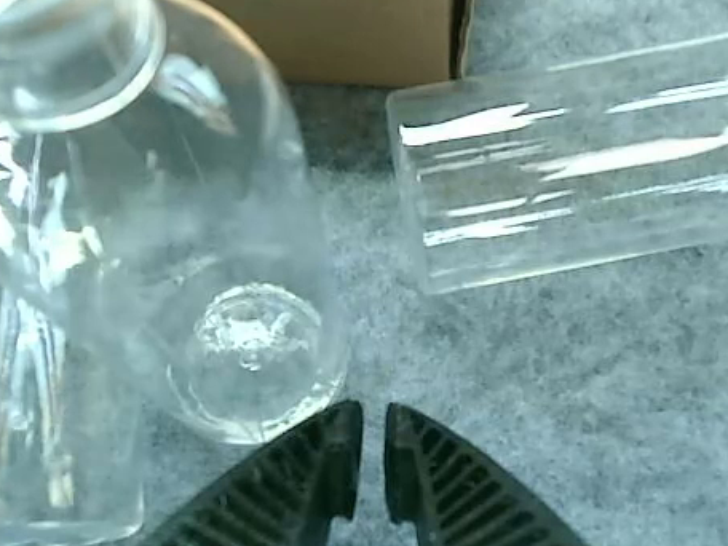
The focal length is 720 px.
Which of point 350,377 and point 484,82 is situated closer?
point 350,377

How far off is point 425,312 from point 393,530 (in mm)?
47

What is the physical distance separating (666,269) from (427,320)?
5.5 cm

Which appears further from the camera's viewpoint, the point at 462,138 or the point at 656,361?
the point at 462,138

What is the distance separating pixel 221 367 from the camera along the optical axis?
0.533ft

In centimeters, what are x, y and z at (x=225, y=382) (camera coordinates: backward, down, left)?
(-16.1, 2.4, 3.0)

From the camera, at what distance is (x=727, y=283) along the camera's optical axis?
0.508 ft

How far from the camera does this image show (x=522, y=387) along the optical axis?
0.502ft

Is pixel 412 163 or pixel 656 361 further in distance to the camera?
pixel 412 163

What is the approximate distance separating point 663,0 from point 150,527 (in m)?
0.17

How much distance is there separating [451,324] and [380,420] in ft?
0.09

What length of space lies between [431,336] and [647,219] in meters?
0.06

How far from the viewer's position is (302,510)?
0.10m

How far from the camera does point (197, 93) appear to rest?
0.287 ft

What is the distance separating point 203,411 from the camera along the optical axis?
0.16 m

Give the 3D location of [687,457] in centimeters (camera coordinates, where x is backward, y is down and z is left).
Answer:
(-14.4, 3.8, -6.7)

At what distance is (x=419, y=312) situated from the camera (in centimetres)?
16.1

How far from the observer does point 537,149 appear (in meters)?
0.17

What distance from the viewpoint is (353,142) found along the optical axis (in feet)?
0.58

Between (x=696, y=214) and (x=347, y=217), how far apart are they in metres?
0.08

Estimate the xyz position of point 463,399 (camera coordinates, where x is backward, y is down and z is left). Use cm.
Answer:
(-15.4, 2.7, -2.2)
